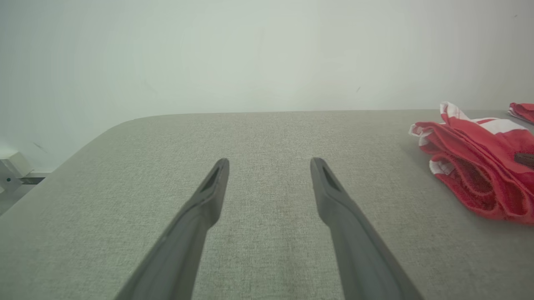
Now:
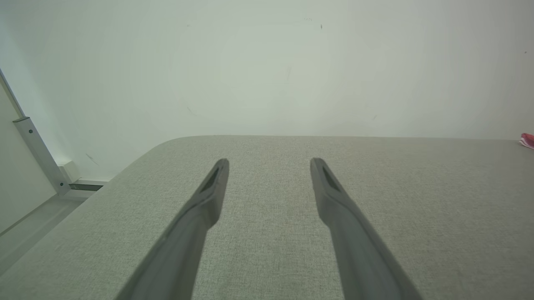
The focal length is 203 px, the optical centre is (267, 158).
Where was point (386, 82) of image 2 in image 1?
[371, 48]
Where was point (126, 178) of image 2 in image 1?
[61, 174]
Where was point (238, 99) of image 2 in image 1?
[205, 70]
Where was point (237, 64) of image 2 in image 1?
[200, 27]
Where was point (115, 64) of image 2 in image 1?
[50, 32]
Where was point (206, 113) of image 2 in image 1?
[169, 89]
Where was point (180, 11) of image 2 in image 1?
out of view
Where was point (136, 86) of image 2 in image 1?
[79, 58]
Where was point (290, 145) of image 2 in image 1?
[265, 123]
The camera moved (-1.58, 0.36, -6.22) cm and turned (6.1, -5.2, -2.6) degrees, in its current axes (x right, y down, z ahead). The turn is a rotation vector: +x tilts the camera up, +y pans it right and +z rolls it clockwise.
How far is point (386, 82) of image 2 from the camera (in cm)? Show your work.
Same point in image 1: (371, 48)
Lens distortion: small
Corrected for the turn = (371, 48) rotated by (-6.1, 5.2, 2.6) degrees = (394, 75)
Shift in x = 394 − 386 = 8 px, too small to triangulate
Estimated depth ≈ 58.1 cm
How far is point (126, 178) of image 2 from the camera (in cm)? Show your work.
Same point in image 1: (61, 174)
Lens distortion: too large to triangulate
Estimated depth ≈ 37.0 cm
